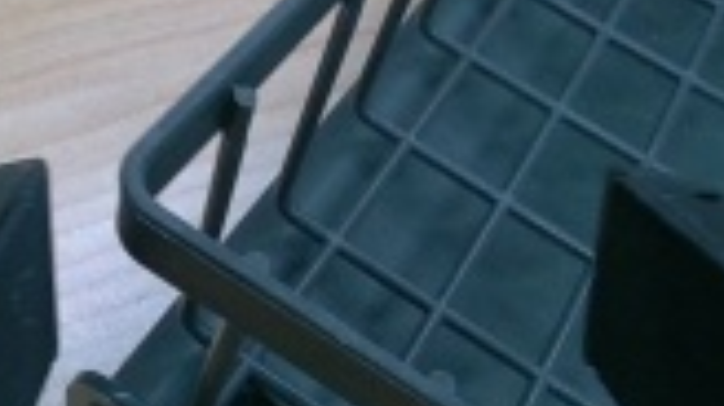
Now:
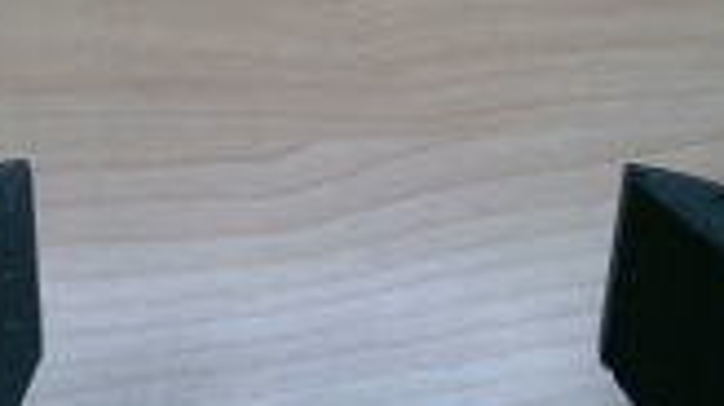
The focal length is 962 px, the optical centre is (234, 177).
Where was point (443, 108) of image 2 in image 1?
out of view
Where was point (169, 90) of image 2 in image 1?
out of view
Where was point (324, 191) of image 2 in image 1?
out of view
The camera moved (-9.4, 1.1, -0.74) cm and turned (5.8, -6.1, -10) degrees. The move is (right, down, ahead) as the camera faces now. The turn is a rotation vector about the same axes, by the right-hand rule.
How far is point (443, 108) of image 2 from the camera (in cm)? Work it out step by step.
Same point in image 1: out of view, so can't triangulate
Depth: about 23.4 cm
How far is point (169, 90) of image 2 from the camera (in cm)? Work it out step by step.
Same point in image 1: out of view, so can't triangulate
Depth: about 22.1 cm
